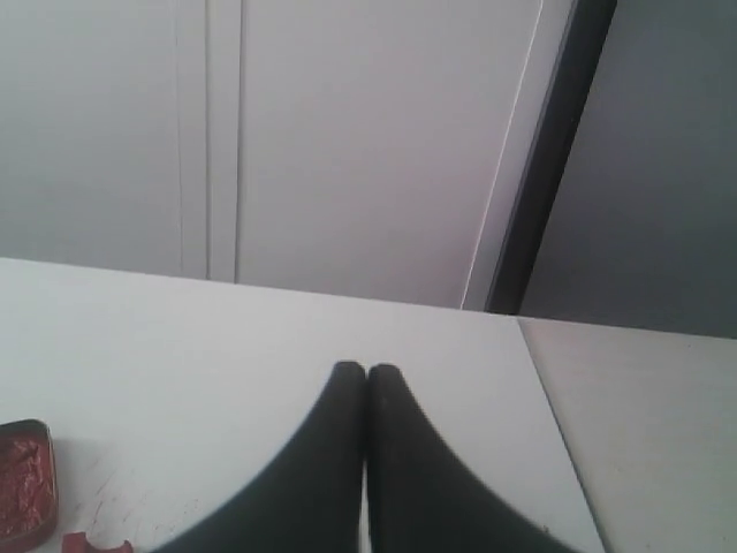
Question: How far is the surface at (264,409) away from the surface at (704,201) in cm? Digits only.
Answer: 74

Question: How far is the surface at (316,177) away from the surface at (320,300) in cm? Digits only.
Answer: 21

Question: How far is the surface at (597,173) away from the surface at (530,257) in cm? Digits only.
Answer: 17

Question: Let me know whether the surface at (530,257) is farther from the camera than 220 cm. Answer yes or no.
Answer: No.

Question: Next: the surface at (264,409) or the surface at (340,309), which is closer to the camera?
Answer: surface at (264,409)

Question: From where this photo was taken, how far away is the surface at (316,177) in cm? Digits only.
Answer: 91

